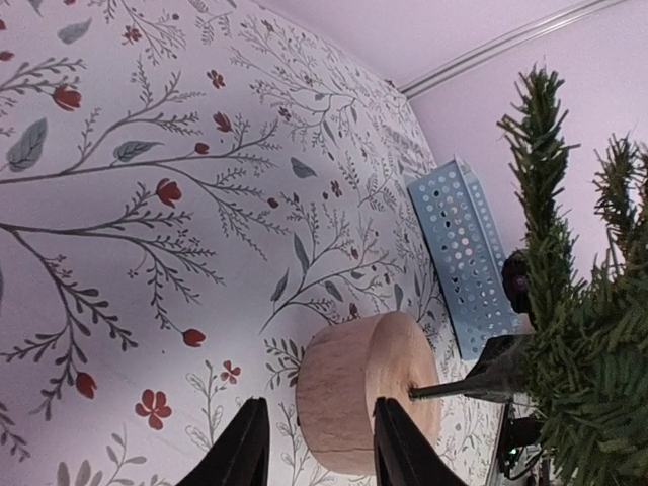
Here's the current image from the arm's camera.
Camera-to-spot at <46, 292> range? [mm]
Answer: 102
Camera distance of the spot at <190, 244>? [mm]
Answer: 168
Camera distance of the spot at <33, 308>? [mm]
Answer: 96
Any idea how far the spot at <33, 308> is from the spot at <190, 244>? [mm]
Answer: 86
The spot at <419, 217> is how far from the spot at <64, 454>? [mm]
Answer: 465
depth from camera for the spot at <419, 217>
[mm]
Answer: 473
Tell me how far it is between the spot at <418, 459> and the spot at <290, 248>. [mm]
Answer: 178
